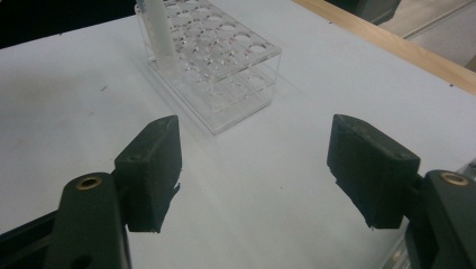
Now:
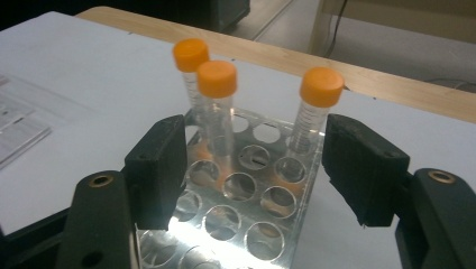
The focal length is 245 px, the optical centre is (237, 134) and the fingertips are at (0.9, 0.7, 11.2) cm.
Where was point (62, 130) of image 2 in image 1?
[278, 105]
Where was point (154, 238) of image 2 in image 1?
out of view
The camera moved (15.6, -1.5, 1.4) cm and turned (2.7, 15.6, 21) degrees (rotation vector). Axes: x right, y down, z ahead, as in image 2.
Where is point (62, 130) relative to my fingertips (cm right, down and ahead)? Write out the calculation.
In image 1: (278, 105)
Lens distortion: small
Without the rotation = (278, 105) rotated by (-2.7, -15.6, -21) degrees = (201, 116)
Disparity in x = 201 - 62 = 139 px
Pixels from centre = 201 - 237 = -36 px
Depth = (focal length * move right - pixels from centre * move ahead) / disparity = (245 * 15.6 - (-36) * 1.4) / 139 = (3822 - (-50.4)) / 139 = 3872.4 / 139 = 27.9 cm
Right of the camera ≈ -20.2 cm
Down from the camera ≈ -0.4 cm
From the fingertips = (right, down, depth) - fingertips = (-20.2, -0.4, 27.9) - (0.9, 0.7, 11.2) = (-21.1, -1.1, 16.7) cm
Is that point where the fingertips would close? no
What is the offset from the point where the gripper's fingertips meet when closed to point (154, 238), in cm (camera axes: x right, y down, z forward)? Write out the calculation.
In image 1: out of view, so can't triangulate
Estimated depth ≈ 10.5 cm
Right of the camera = (x - centre x) * depth / focal length = (154 - 237) * 10.5 / 245 = -3.6 cm
Down from the camera = (y - centre y) * depth / focal length = (238 - 134) * 10.5 / 245 = 4.5 cm
From the fingertips = (right, down, depth) - fingertips = (-3.6, 4.5, 10.5) - (0.9, 0.7, 11.2) = (-4.5, 3.8, -0.7) cm
Is that point where the fingertips would close? no
